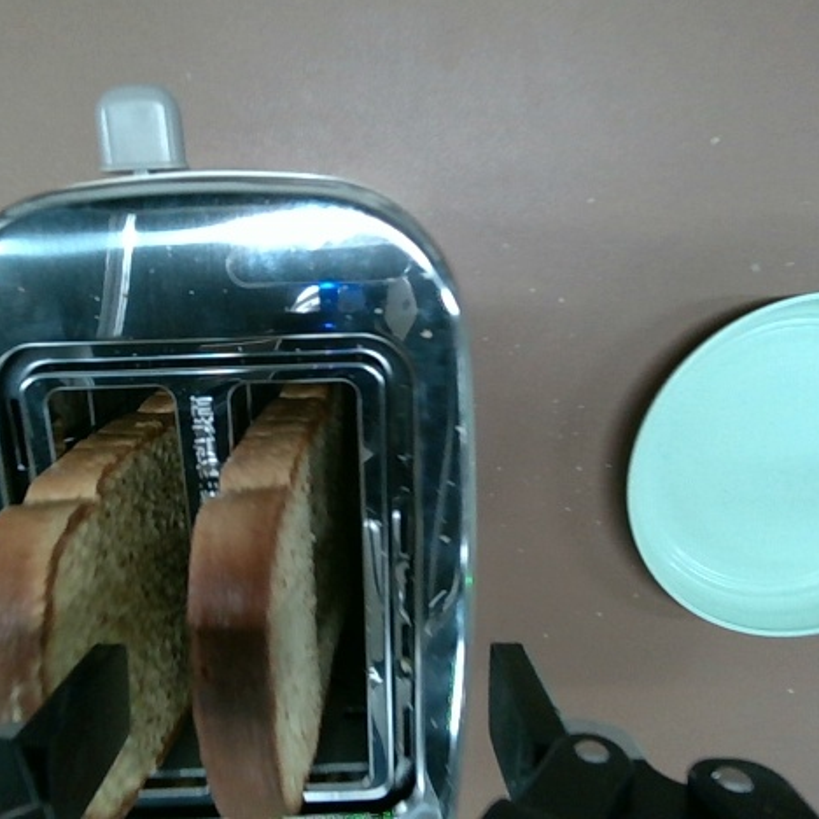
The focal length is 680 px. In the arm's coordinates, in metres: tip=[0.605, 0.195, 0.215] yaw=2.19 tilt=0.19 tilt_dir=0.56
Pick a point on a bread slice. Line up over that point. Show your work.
Bread slice: pixel (79, 566)
Going straight down, the gripper lands at: (314, 618)
Offset right in the picture ≈ -0.059 m
Offset up in the picture ≈ 0.019 m
Picture right, in the arm's axes = (cos(yaw), sin(yaw)) = (cos(2.19), sin(2.19)) = (-0.580, 0.814)
Picture up, in the arm's axes = (-sin(yaw), cos(yaw)) = (-0.814, -0.580)
Move = offset right * picture right + offset up * picture up = -0.059 * (-0.580, 0.814) + 0.019 * (-0.814, -0.580) = (0.019, -0.059) m
Goal = tip + move = (0.605, 0.195) + (0.019, -0.059) = (0.624, 0.136) m
Length of the move = sqrt(0.019^2 + (-0.059)^2) = 0.062 m
Lined up before moving (within 0.02 m)? 0.062 >= 0.02, so no
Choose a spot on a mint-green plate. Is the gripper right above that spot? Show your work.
Mint-green plate: pixel (769, 476)
Going straight down, the gripper lands at: (314, 618)
Offset right in the picture ≈ 0.246 m
Offset up in the picture ≈ -0.045 m, ignoring height (the point only appears above the landing spot because of the viewpoint)
Picture right, in the arm's axes = (cos(yaw), sin(yaw)) = (cos(2.19), sin(2.19)) = (-0.580, 0.814)
Picture up, in the arm's axes = (-sin(yaw), cos(yaw)) = (-0.814, -0.580)
Move = offset right * picture right + offset up * picture up = 0.246 * (-0.580, 0.814) + (-0.045) * (-0.814, -0.580) = (-0.106, 0.226) m
Goal = tip + move = (0.605, 0.195) + (-0.106, 0.226) = (0.499, 0.421) m
Length of the move = sqrt((-0.106)^2 + 0.226^2) = 0.250 m
Lined up (within 0.02 m)? 0.250 >= 0.02, so no
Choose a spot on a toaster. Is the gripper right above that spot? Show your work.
Toaster: pixel (216, 289)
Going straight down, the gripper lands at: (314, 618)
Offset right in the picture ≈ -0.025 m
Offset up in the picture ≈ 0.085 m
Picture right, in the arm's axes = (cos(yaw), sin(yaw)) = (cos(2.19), sin(2.19)) = (-0.580, 0.814)
Picture up, in the arm's axes = (-sin(yaw), cos(yaw)) = (-0.814, -0.580)
Move = offset right * picture right + offset up * picture up = -0.025 * (-0.580, 0.814) + 0.085 * (-0.814, -0.580) = (-0.055, -0.070) m
Goal = tip + move = (0.605, 0.195) + (-0.055, -0.070) = (0.550, 0.125) m
Length of the move = sqrt((-0.055)^2 + (-0.070)^2) = 0.089 m
Lined up (within 0.02 m)? 0.089 >= 0.02, so no
